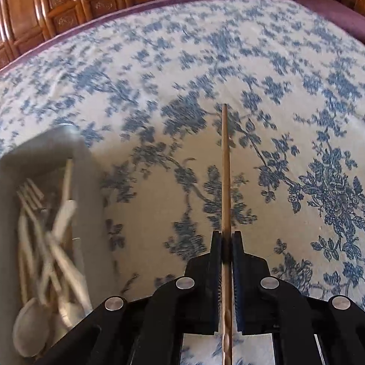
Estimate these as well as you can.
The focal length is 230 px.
Between pixel column 344, row 286 and the worktop near column 302, row 114, which is at greater depth? Reply in plain English.
=> I'd go with the worktop near column 302, row 114.
Between pixel column 130, row 329 and pixel column 301, row 200, which is at greater depth? Reply in plain English.
=> I'd go with pixel column 301, row 200.
Between pixel column 334, row 122 and pixel column 107, row 56, which is at greater depth? Reply in plain English.
=> I'd go with pixel column 107, row 56.
Between pixel column 117, row 110 and pixel column 180, row 315, which is at greater depth? Reply in plain English.
=> I'd go with pixel column 117, row 110.
What's the straight distance from pixel column 301, row 200 over to pixel column 334, row 122? Reply in plain English.
=> About 11.6 cm apart.
how far between the worktop near column 302, row 114 and pixel column 344, row 286
Reply in plain English.
=> Best guess: 18.5 cm.
What is the distance between pixel column 117, row 110 and pixel column 180, row 315, measured point to point? Reply in plain English.
=> Estimated: 25.3 cm.
